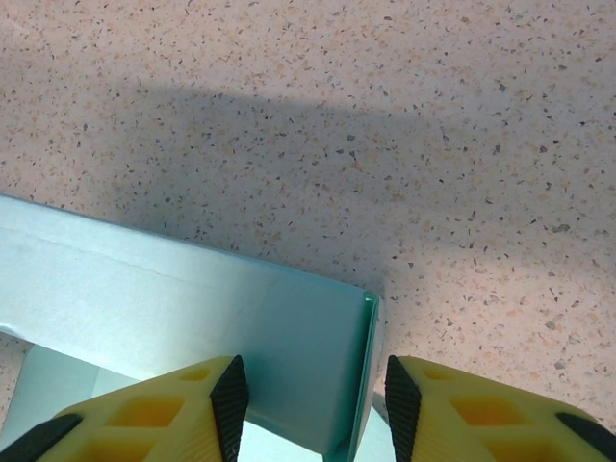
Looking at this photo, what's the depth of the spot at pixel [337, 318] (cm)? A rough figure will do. 9 cm
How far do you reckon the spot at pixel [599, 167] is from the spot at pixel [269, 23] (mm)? 188 mm
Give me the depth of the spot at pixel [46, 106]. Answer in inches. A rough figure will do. 10 in
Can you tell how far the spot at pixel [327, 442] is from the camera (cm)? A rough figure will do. 9 cm
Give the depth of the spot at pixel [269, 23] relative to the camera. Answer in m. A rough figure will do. 0.22 m
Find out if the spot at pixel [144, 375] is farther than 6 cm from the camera yes
